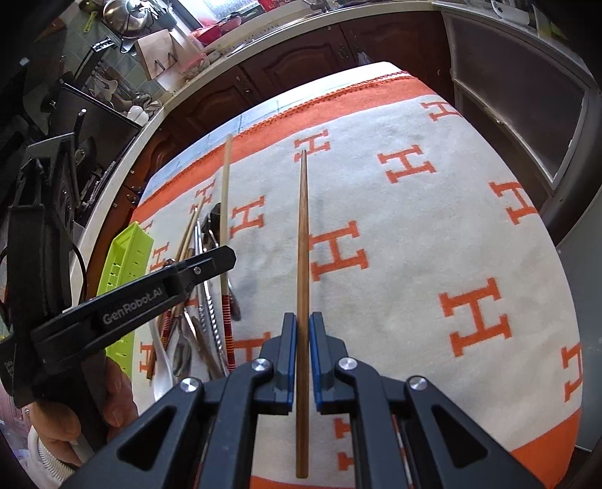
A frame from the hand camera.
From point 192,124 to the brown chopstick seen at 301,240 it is 91.6 centimeters.
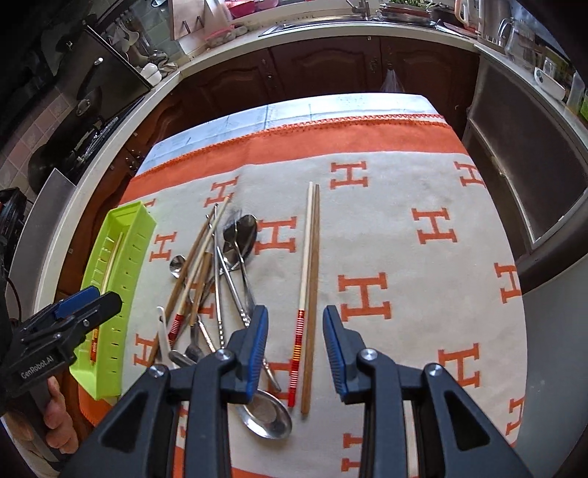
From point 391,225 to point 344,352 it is 17.2 centimeters.
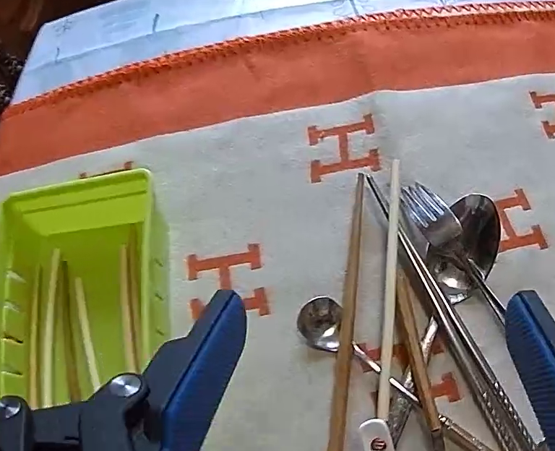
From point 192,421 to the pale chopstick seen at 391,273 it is 16.9 centimeters.
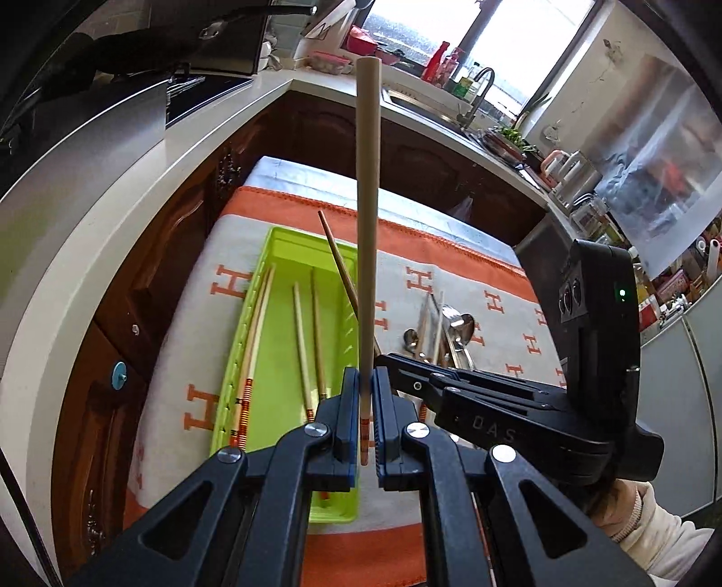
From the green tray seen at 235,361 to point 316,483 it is 17.8 centimeters.
